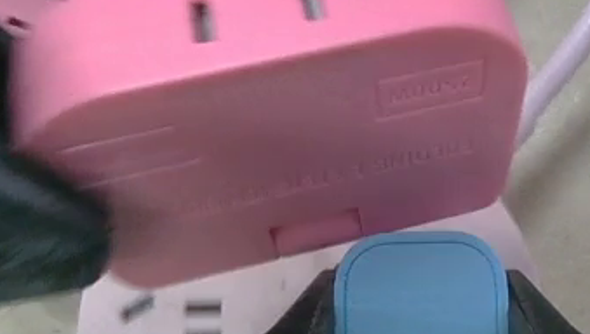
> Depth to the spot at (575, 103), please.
193 millimetres.
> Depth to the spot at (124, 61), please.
86 millimetres.
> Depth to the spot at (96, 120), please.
87 millimetres.
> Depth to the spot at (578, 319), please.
178 millimetres.
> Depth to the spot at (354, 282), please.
121 millimetres.
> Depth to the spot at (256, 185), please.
104 millimetres.
